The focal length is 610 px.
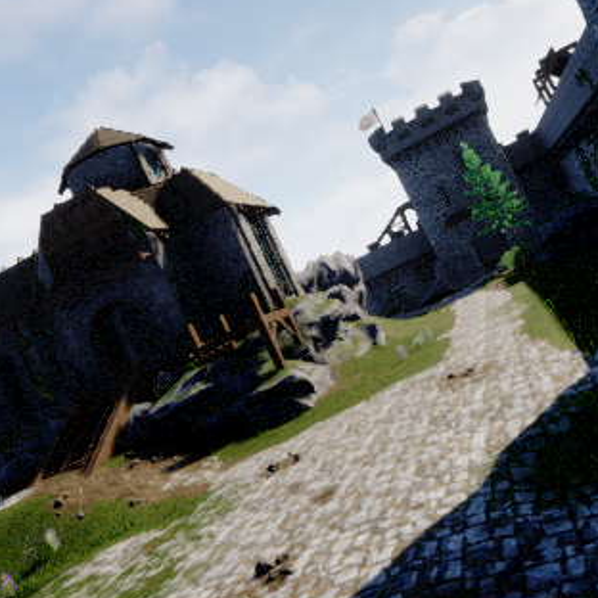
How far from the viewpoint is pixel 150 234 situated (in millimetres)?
28661

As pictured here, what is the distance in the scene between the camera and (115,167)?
107 feet

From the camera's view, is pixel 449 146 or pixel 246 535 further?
pixel 449 146

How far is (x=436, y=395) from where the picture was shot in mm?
15869

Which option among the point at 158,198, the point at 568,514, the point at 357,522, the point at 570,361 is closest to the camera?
the point at 568,514

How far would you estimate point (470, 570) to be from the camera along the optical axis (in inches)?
286

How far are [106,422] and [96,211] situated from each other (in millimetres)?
9858

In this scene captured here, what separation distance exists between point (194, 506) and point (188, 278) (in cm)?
1539

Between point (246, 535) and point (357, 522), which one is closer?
point (357, 522)

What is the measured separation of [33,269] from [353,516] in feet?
97.8

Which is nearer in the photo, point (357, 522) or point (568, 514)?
point (568, 514)

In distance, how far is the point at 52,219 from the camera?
97.9 ft

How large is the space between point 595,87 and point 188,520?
2901cm

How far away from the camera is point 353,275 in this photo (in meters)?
37.0

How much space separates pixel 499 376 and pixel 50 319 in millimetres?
26090

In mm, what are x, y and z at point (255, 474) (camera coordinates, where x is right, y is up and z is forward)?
(-1112, -4622, 17203)

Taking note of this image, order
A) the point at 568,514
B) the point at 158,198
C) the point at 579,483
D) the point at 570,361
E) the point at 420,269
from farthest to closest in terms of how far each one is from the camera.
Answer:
the point at 420,269, the point at 158,198, the point at 570,361, the point at 579,483, the point at 568,514

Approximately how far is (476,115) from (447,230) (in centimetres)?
1131

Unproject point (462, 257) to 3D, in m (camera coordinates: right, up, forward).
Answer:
(15.91, 4.20, 58.29)

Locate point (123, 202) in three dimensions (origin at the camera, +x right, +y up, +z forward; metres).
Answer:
(-8.44, 4.83, 29.87)

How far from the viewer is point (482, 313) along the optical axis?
92.4 ft

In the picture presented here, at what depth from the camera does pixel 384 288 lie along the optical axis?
64569 millimetres

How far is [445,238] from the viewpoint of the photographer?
58645 millimetres
